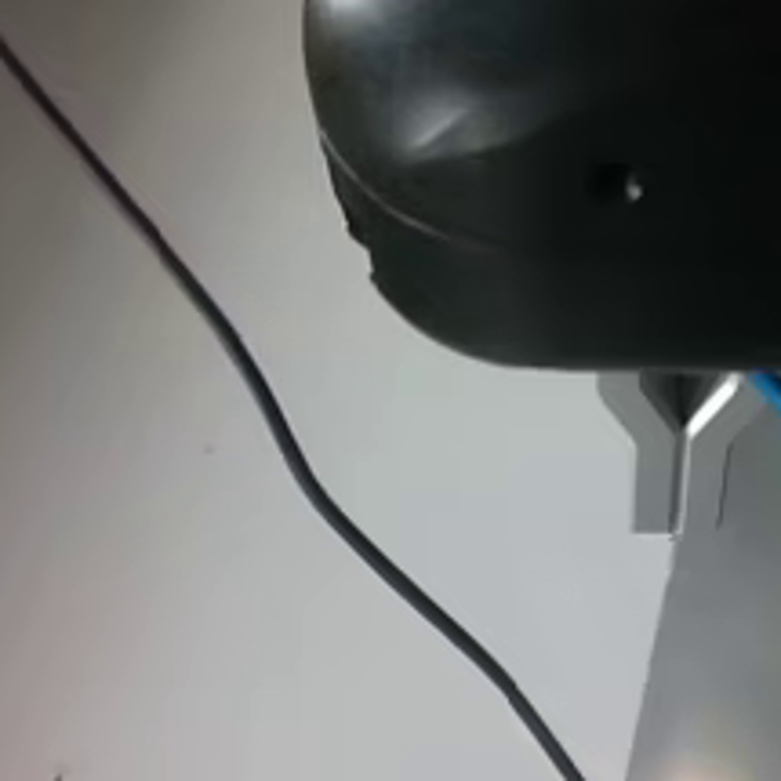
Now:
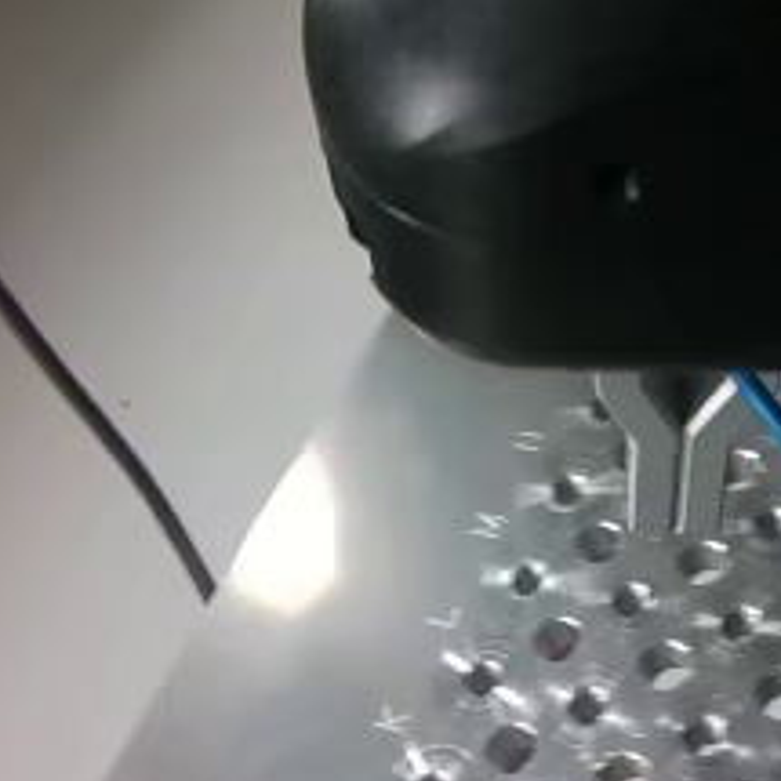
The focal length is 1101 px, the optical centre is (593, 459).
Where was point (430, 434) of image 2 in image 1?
[766, 616]
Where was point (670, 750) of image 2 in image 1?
out of view
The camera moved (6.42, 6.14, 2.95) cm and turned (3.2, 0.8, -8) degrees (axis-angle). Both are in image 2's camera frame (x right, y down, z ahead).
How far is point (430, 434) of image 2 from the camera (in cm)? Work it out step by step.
In image 1: (766, 616)
Lens distortion: small
With the camera's turn undone = (766, 616) rotated by (-3.2, -0.8, 8) degrees = (724, 701)
Disparity in x = 724 - 430 = 294 px
Pixels from centre = 724 - 593 = 131 px
Depth = (focal length × move right - pixels from centre × move ahead) / disparity = (1101 × 6.42 - 131 × 2.95) / 294 = (7068.42 - 386.45) / 294 = 6681.97 / 294 = 22.7 cm
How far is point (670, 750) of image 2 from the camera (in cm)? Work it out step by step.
In image 1: out of view, so can't triangulate
Depth by eye ≈ 17.3 cm
